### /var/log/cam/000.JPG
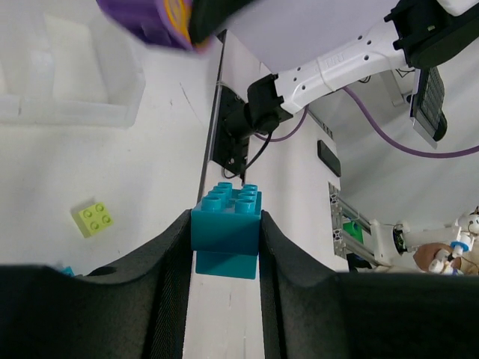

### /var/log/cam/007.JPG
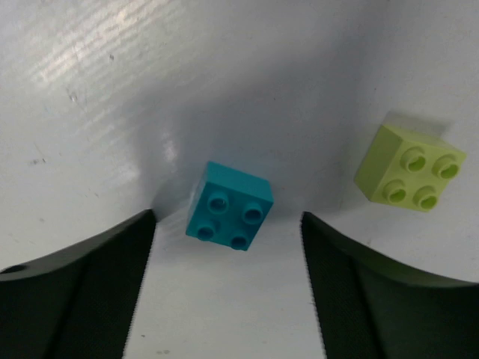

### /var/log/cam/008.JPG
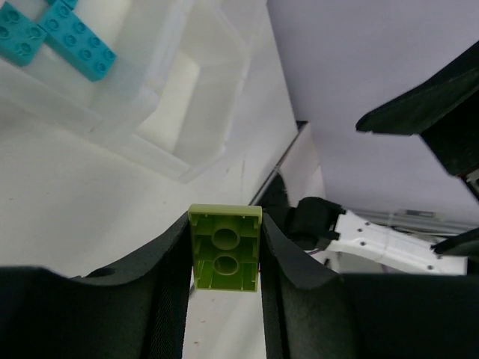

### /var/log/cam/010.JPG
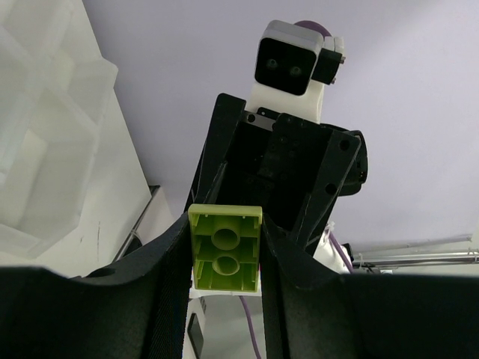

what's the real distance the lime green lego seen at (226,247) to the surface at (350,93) 59.5 centimetres
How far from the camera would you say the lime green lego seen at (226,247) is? 12.7 centimetres
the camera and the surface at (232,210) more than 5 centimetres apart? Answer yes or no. Yes
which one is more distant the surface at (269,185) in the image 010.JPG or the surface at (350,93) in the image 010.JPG The surface at (350,93) in the image 010.JPG
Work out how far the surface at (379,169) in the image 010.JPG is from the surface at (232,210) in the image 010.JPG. 70.2 centimetres
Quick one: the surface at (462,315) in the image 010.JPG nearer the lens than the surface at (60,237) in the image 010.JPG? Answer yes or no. Yes
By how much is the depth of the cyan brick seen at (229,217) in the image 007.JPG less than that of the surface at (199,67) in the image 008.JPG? 27.1 centimetres
